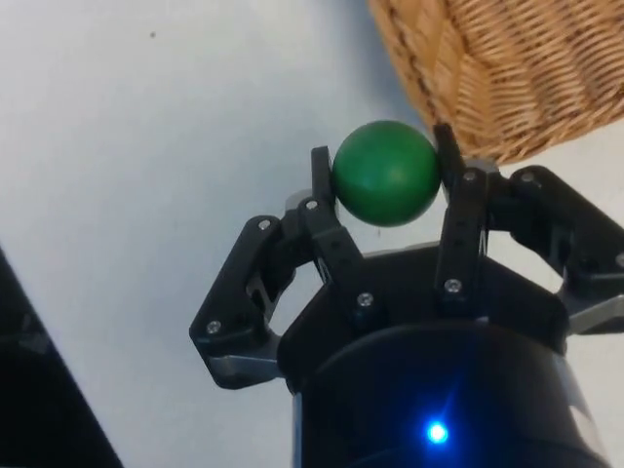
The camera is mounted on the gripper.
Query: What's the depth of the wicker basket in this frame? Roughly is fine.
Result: Roughly 34 cm.
